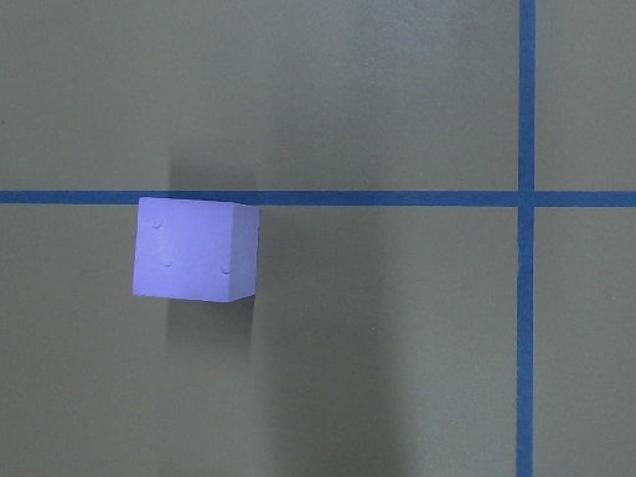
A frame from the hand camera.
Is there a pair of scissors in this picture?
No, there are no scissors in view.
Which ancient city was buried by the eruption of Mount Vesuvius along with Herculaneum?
Pompeii
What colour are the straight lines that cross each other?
Blue
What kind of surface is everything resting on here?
A plain grey surface
For this photo, is the purple block seen at column 196, row 249 or the surface at column 57, row 228 closer to the camera?
the purple block seen at column 196, row 249
The surface at column 278, row 237: more than 29 in from the lens or not?
no
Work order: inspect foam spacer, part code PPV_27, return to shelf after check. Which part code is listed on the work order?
PPV_27
